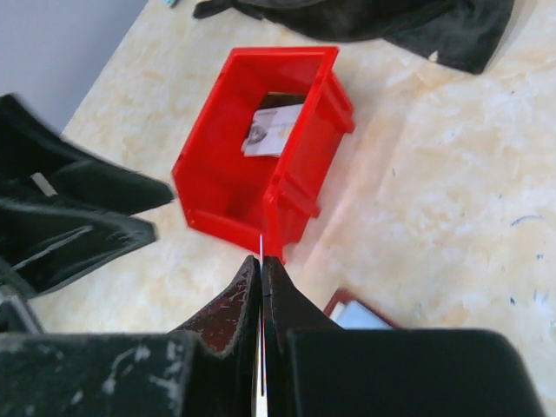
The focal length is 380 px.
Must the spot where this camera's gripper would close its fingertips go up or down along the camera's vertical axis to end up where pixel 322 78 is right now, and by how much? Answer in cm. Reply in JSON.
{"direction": "up", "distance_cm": 12.4}

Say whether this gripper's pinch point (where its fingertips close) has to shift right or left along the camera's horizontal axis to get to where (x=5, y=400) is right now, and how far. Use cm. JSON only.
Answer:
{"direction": "left", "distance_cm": 1.7}

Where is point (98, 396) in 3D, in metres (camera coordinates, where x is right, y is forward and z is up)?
(-0.015, 0.030, -0.015)

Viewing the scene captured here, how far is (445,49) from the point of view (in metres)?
0.34

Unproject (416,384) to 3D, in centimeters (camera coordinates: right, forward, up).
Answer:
(1.1, 3.1, -1.5)

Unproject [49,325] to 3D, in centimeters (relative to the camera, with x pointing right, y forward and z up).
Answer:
(-29.9, 48.2, -15.2)

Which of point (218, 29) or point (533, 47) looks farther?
point (218, 29)

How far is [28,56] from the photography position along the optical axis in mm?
616

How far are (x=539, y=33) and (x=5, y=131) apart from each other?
1.318ft

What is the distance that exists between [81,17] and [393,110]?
0.59 metres

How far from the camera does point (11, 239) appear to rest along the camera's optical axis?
20.4cm

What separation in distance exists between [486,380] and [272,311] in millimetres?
61

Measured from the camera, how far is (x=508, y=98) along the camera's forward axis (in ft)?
0.99

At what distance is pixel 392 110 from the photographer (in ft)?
1.14

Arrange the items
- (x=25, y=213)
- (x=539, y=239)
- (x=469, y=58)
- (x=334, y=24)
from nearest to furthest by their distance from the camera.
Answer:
(x=25, y=213) → (x=539, y=239) → (x=469, y=58) → (x=334, y=24)

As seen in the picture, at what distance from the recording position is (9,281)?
8.13 inches

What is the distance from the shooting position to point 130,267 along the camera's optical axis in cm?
44.4

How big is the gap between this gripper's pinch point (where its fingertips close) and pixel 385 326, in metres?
0.17

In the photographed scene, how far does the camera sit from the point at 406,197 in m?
0.31

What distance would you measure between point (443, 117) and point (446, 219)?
9.2 centimetres

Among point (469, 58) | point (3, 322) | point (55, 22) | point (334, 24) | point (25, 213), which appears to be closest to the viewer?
point (25, 213)

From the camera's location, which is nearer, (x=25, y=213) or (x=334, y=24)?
(x=25, y=213)

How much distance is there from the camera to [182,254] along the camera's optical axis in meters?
0.41

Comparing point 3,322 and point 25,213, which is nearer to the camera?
point 25,213

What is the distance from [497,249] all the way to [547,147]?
0.09 m

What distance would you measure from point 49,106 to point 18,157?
521 millimetres

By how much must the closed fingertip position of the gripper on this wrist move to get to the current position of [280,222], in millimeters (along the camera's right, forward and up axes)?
(7, 157, 10)
